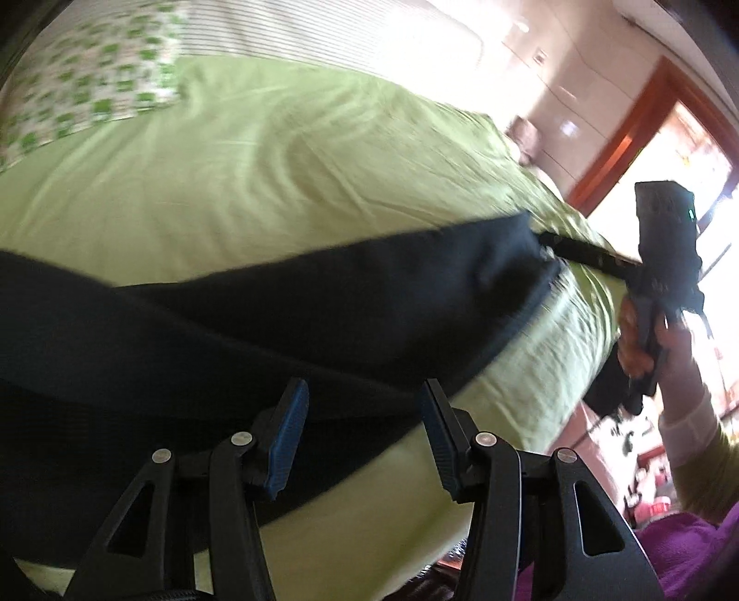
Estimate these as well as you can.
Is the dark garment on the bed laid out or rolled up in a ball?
It is laid out across the bed.
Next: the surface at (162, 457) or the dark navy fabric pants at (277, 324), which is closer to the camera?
the surface at (162, 457)
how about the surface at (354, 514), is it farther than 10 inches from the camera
no
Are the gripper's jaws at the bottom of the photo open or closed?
They are open.
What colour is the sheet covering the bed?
The sheet is light green.
